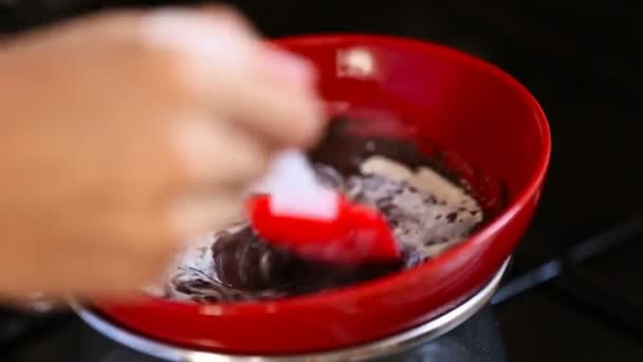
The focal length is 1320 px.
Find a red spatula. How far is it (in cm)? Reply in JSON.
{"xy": [317, 218], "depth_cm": 54.7}
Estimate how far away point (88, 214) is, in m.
0.410
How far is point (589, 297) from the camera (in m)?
0.659
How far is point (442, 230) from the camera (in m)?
0.572
